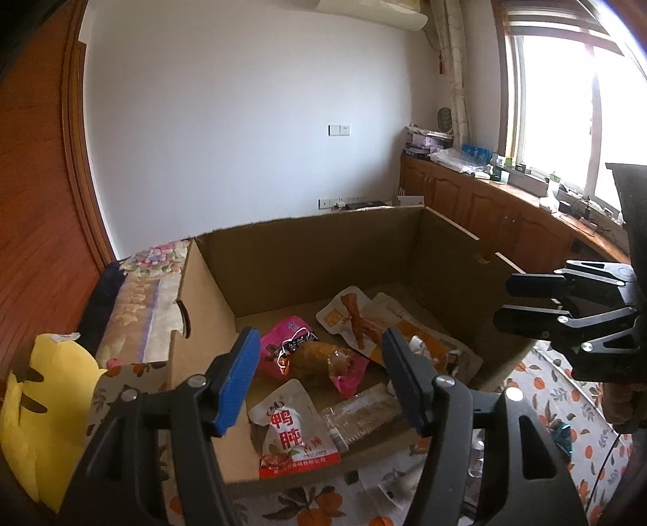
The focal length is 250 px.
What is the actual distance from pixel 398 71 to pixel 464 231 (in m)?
2.06

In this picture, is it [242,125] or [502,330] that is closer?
[502,330]

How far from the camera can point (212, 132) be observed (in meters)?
1.41

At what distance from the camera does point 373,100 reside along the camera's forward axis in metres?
1.61

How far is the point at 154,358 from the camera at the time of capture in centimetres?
48.0

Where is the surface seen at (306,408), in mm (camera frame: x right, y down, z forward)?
(-13, 121, 192)

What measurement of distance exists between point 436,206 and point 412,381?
6.243 ft

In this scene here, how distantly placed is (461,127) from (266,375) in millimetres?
2080

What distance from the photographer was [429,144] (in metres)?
1.66

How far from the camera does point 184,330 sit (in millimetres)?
158

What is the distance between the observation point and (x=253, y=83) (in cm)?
130.4

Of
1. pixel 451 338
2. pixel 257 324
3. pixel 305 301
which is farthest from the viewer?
pixel 305 301

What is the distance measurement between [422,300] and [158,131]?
73.09 inches

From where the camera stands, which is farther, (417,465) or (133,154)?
(133,154)

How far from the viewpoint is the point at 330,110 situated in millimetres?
1579

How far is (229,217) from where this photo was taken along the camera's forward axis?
1.80 metres

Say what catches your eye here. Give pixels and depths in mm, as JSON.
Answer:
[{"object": "cardboard box", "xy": [324, 251], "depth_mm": 303}, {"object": "pink pack", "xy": [289, 344], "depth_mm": 244}]

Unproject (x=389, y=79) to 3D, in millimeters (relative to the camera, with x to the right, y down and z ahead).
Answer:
(546, -1531, 1524)
